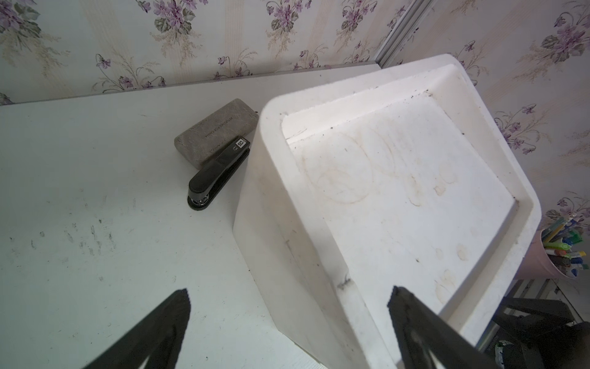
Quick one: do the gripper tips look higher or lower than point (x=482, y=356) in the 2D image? The gripper tips are higher in the 2D image.
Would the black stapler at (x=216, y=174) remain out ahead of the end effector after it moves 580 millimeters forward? no
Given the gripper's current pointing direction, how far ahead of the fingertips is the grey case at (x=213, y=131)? The remaining forward travel before the fingers are even with the grey case at (x=213, y=131) is 326 millimeters.
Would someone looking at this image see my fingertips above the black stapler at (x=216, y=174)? No.
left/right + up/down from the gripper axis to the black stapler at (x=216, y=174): The alignment correction needed for the black stapler at (x=216, y=174) in the gripper's frame is 122 millimeters left and 53 millimeters down.
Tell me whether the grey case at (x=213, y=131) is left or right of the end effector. The lateral correction needed for the grey case at (x=213, y=131) is to the left.
